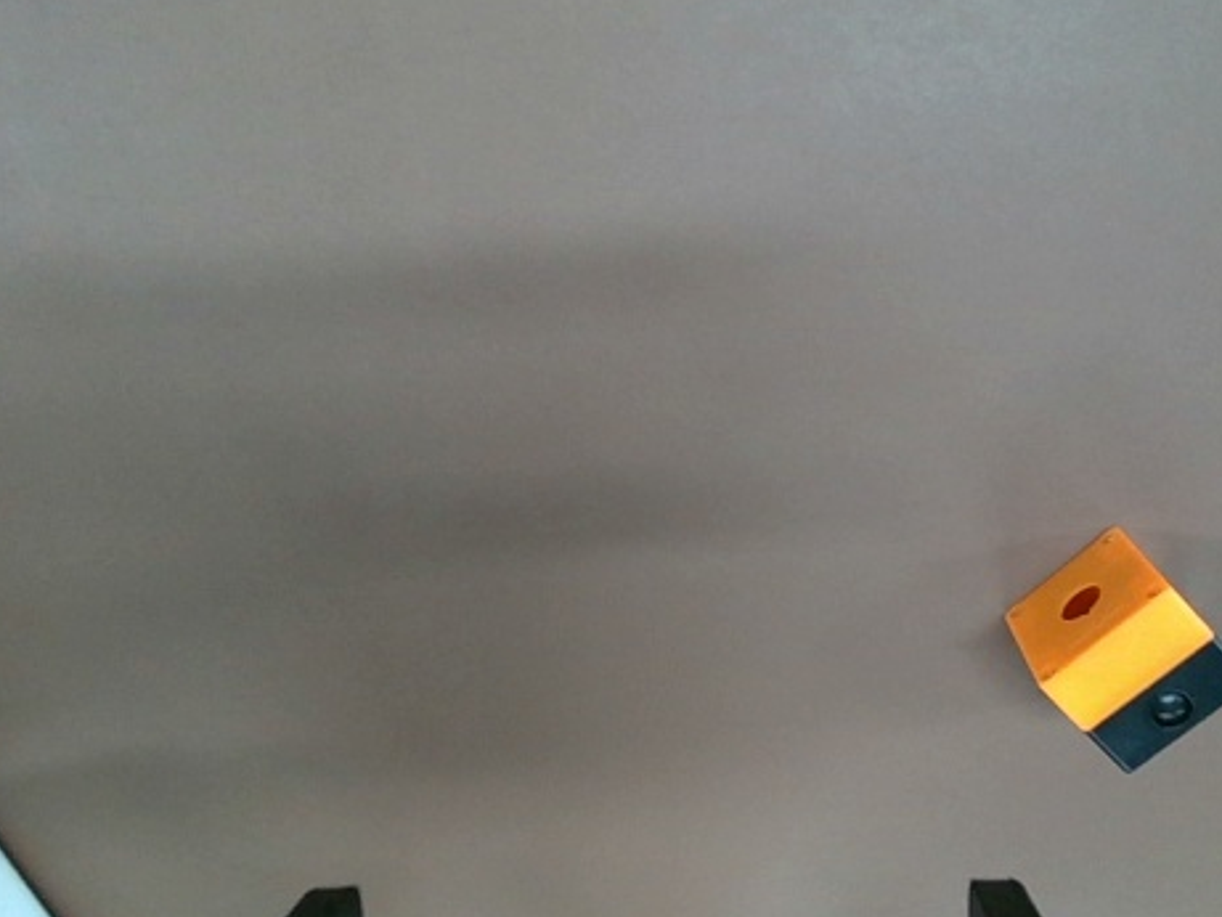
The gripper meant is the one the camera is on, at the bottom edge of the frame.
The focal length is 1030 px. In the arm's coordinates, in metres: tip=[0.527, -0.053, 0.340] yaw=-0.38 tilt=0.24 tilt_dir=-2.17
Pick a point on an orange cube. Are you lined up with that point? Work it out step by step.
Orange cube: at (1104, 632)
Going straight down, the gripper lands at: (740, 404)
Gap right in the image ≈ 0.158 m
Gap up in the image ≈ -0.085 m
Image right, in the arm's axes = (cos(yaw), sin(yaw)) = (cos(-0.38), sin(-0.38)) = (0.929, -0.371)
Image up, in the arm's axes = (-sin(yaw), cos(yaw)) = (0.371, 0.929)
Move = gap right * image right + gap up * image up = 0.158 * (0.929, -0.371) + (-0.085) * (0.371, 0.929) = (0.115, -0.138) m
New position = tip + move = (0.527, -0.053) + (0.115, -0.138) = (0.642, -0.191) m
Distance to move = sqrt(0.115^2 + (-0.138)^2) = 0.180 m
Lined up (within 0.02 m)? 0.180 >= 0.02, so no
